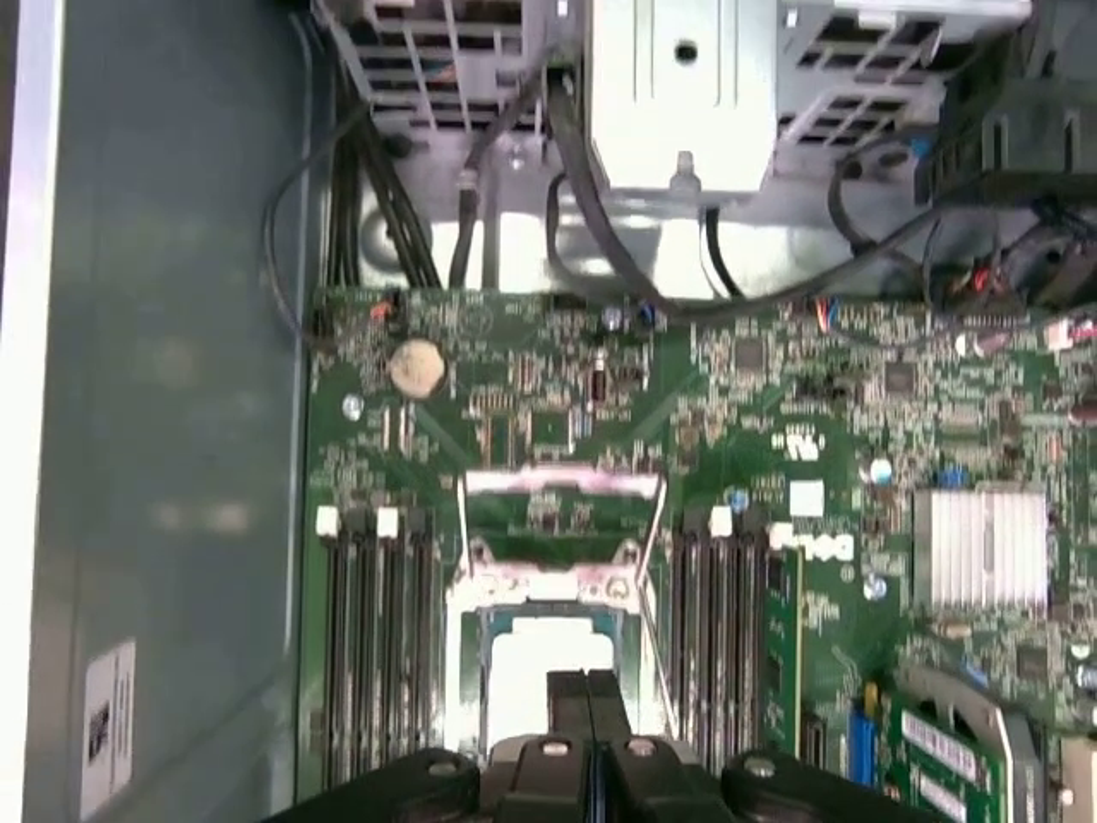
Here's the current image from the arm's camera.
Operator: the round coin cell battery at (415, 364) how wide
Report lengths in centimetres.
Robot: 2.0 centimetres
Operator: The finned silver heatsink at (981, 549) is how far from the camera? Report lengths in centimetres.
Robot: 24.5 centimetres
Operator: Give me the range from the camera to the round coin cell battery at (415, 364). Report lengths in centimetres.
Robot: 24.4 centimetres
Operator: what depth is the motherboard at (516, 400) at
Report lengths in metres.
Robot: 0.251 metres
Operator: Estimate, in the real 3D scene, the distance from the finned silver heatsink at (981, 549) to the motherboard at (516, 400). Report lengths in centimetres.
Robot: 17.8 centimetres
